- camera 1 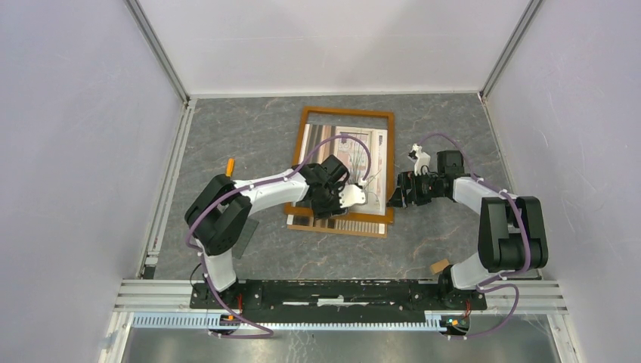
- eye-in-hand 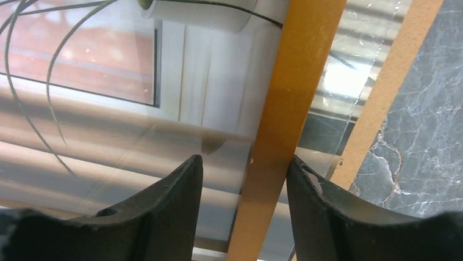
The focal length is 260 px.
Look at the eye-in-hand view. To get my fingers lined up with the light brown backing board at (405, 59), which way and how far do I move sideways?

right by 7.7 cm

